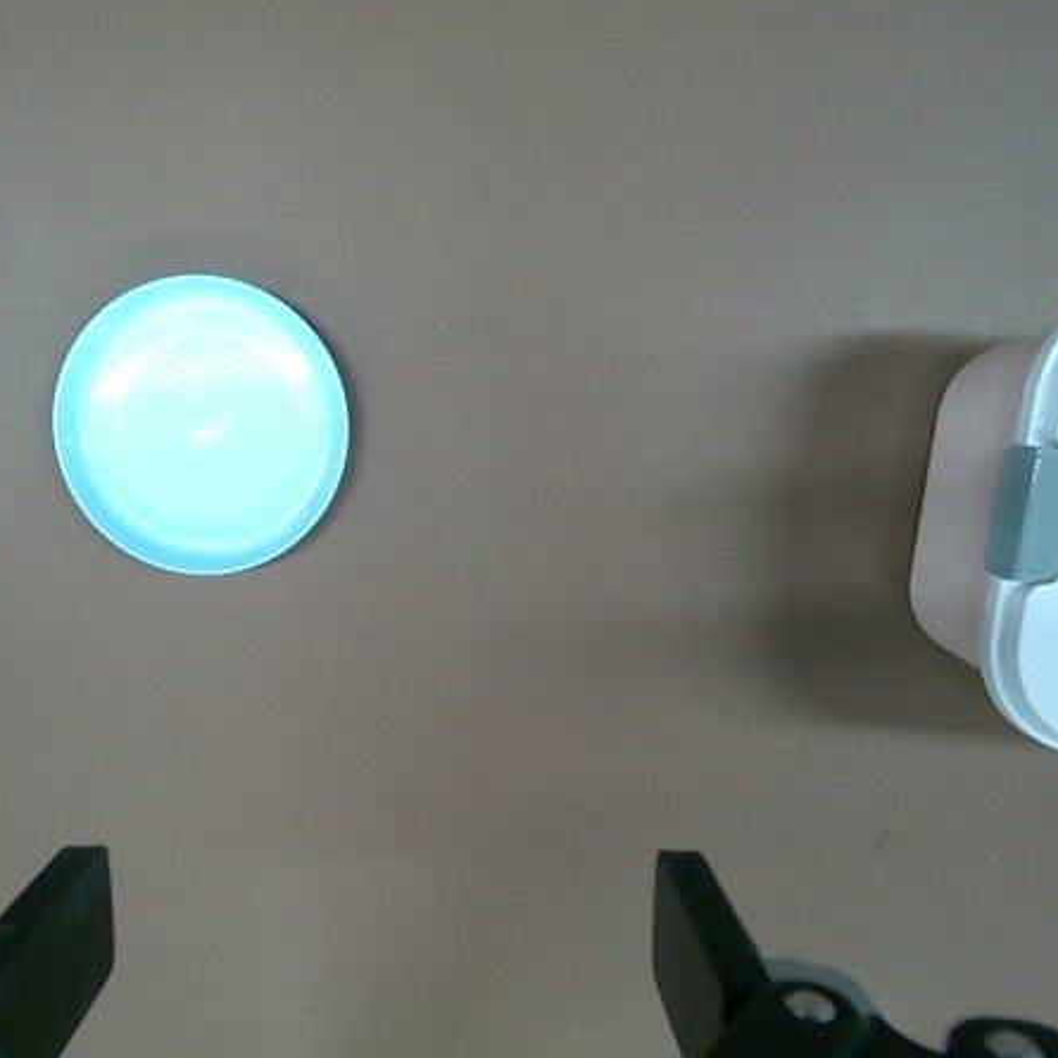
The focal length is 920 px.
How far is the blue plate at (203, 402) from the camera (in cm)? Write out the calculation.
Physical size: about 18.6 cm
Edges: (200, 276), (200, 574)
Apparent size = 574 - 276 = 298 px
Distance = focal length * physical size / apparent size = 920 * 18.6 / 298 = 57.4 cm
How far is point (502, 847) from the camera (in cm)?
63.3
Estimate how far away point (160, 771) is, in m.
0.628
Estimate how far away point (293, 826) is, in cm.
63.3
